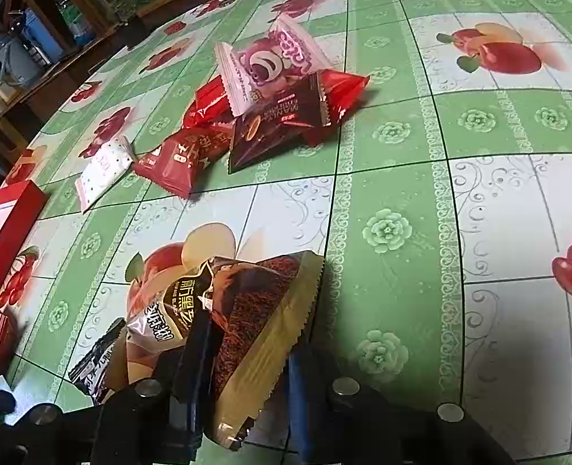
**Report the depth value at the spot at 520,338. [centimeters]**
approximately 10.5cm

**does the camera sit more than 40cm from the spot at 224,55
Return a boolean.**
false

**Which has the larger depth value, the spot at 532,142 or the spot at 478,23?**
the spot at 478,23

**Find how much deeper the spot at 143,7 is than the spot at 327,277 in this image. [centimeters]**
approximately 104.3cm

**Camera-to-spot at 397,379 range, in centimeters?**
approximately 11.6cm

